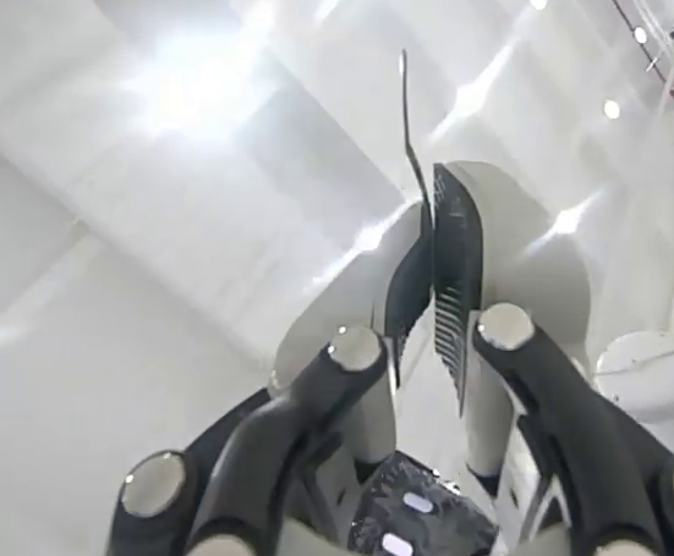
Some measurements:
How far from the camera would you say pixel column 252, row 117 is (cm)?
368.3
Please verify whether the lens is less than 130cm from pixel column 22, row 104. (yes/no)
no
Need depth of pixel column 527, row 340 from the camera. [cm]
9.1
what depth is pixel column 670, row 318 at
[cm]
513.1
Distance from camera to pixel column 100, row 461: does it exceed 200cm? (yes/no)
yes
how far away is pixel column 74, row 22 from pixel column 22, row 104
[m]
0.588
